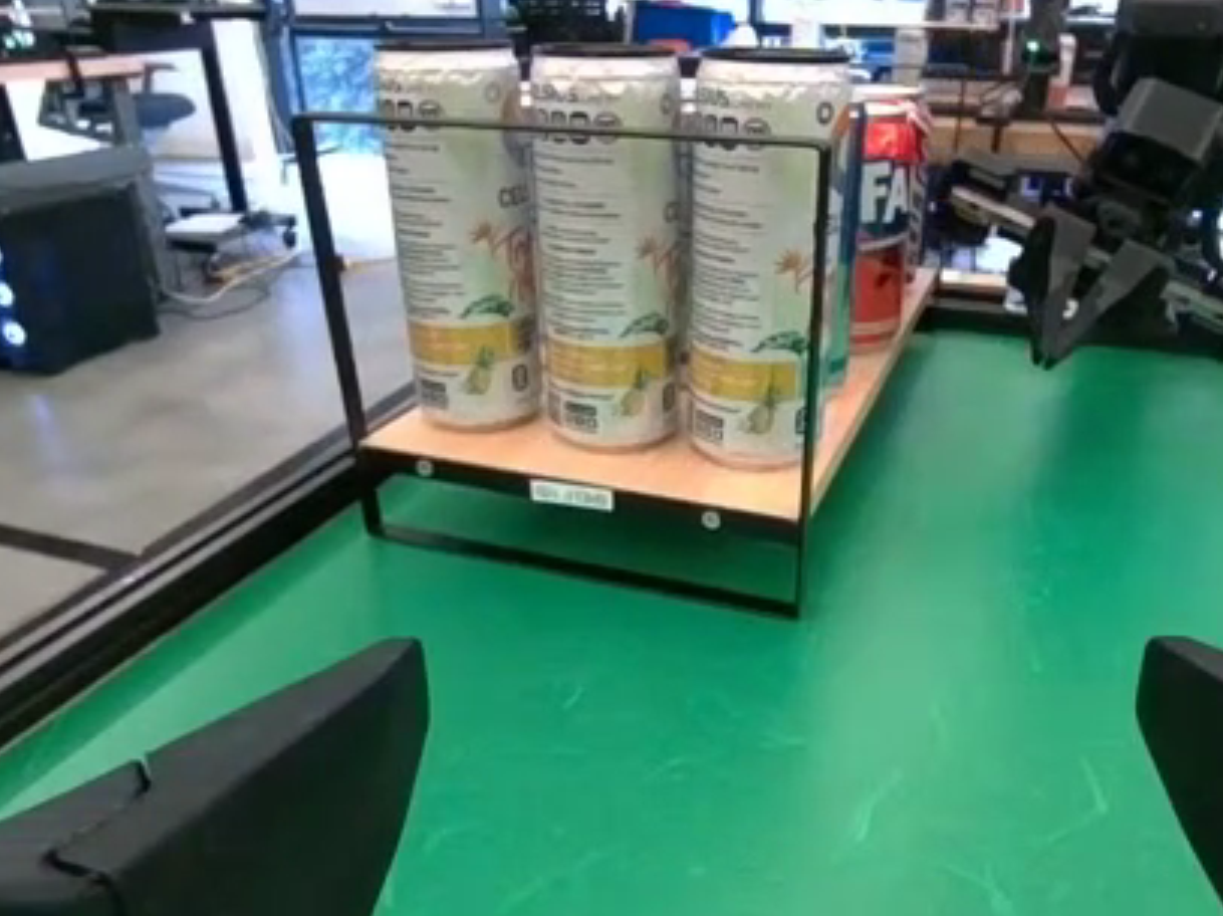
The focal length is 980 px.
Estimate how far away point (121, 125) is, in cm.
297.5
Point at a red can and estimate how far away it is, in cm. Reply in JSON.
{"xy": [890, 155], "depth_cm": 49.5}
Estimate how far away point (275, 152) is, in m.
3.784
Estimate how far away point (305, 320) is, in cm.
306.3
